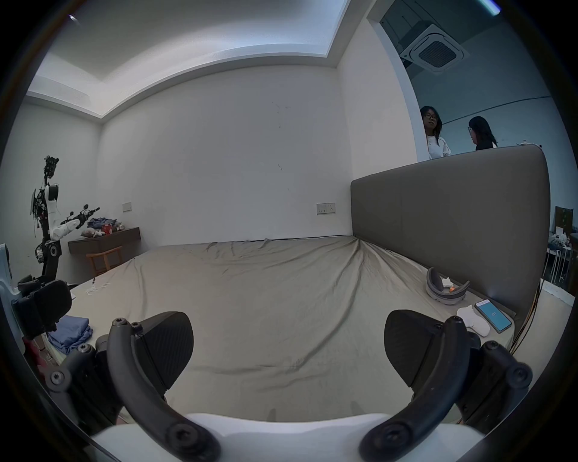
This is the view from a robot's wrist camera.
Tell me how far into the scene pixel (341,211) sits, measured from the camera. About 1.518 metres.
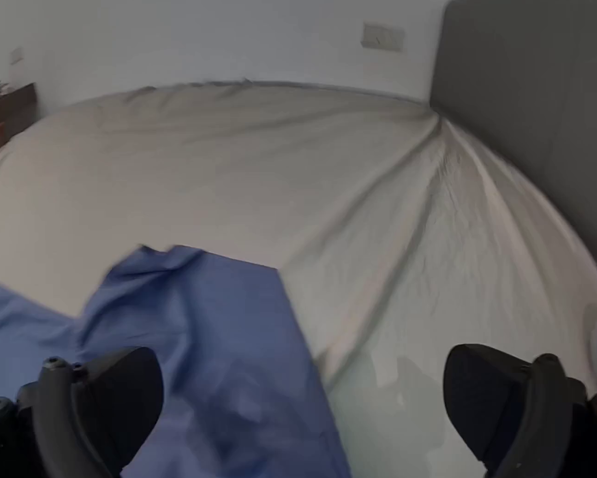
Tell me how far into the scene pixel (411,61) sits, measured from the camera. About 0.853 metres.
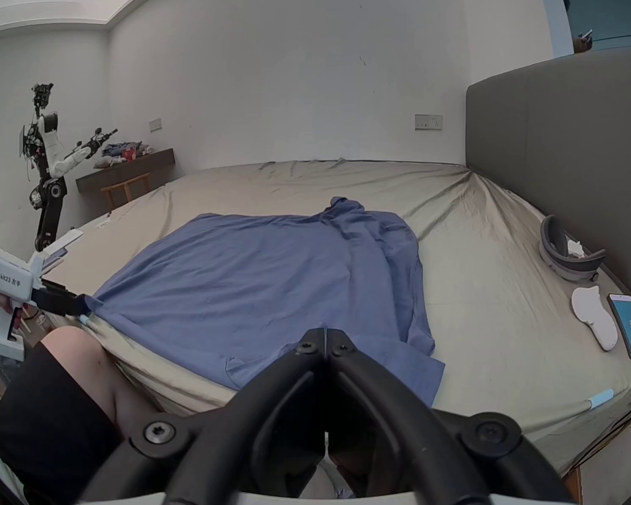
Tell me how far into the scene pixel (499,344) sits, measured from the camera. About 0.247 metres.
